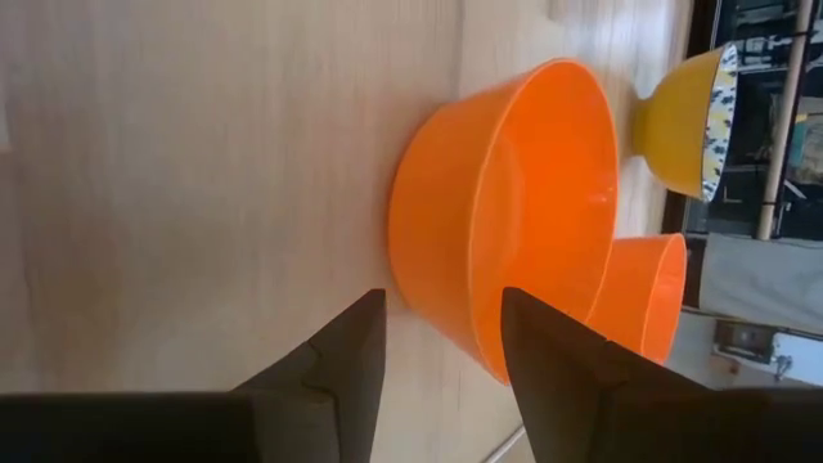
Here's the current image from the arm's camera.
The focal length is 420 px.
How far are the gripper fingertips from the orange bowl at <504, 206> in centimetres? 10.8 cm
